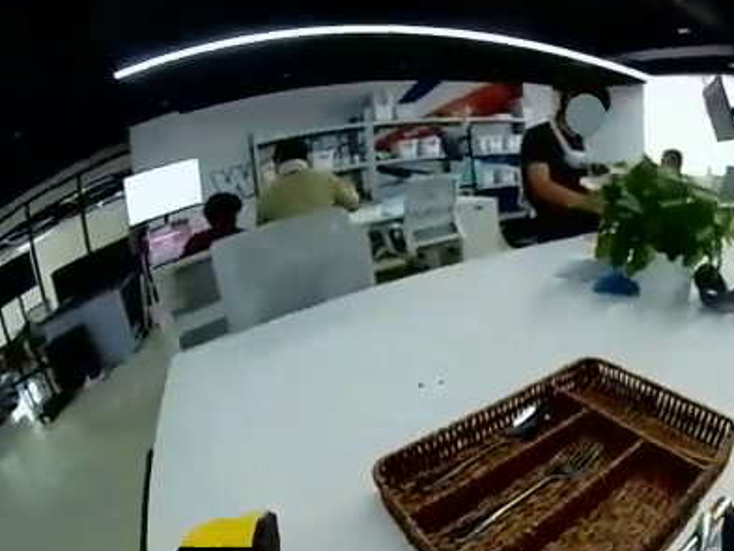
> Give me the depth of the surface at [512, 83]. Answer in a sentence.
It's about 525.5 cm away.
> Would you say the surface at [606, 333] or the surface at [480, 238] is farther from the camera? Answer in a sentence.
The surface at [480, 238] lies farther out.
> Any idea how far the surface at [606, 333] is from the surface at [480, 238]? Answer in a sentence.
It's about 257.7 cm.
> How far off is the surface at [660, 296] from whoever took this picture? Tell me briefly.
Approximately 70.4 cm.
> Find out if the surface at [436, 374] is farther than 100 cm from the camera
nope
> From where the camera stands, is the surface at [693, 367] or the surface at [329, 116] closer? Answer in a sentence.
The surface at [693, 367] is closer to the camera.
